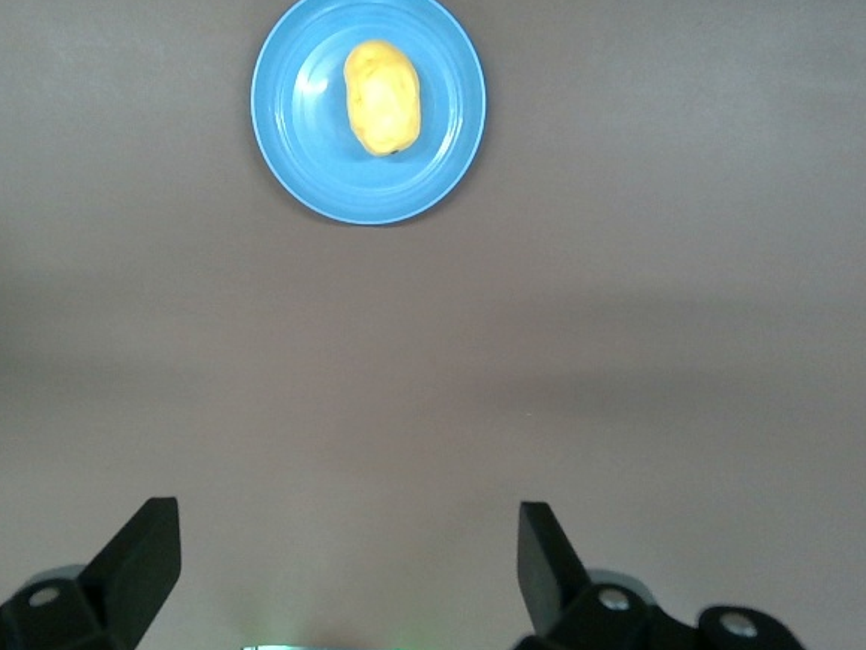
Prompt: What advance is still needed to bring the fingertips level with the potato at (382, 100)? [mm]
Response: 321 millimeters

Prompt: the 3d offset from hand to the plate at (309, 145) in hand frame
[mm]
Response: left by 58 millimeters, up by 158 millimeters, forward by 368 millimeters

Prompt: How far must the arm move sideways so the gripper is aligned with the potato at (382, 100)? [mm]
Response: right by 7 millimeters

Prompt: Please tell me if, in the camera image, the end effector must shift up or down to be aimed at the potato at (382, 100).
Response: up

